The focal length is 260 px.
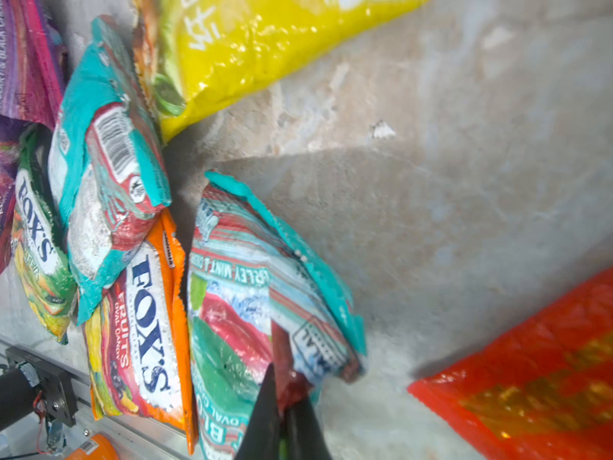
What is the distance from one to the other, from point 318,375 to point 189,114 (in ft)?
0.401

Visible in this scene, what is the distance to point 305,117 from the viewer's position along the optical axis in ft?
0.400

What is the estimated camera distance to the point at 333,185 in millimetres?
123

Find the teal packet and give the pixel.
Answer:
[254, 303]

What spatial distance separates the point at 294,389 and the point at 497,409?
0.276 ft

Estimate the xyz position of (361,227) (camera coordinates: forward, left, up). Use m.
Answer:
(0.121, -0.024, 0.001)

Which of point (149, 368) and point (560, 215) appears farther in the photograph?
point (149, 368)

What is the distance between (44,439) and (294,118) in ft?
1.767

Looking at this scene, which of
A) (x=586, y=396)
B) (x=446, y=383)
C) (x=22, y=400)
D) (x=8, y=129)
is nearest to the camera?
(x=586, y=396)

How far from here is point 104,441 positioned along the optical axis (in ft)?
0.871

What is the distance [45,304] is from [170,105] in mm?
226

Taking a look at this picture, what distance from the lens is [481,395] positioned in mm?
105

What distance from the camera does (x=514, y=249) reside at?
0.332ft

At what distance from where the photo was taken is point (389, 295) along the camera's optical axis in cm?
12.2

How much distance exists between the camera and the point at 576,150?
9.1 centimetres

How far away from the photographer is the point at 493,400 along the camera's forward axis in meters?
0.104

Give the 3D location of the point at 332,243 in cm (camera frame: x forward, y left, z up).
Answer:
(12.8, -1.2, -0.6)

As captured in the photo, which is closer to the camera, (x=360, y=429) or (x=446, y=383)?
(x=446, y=383)
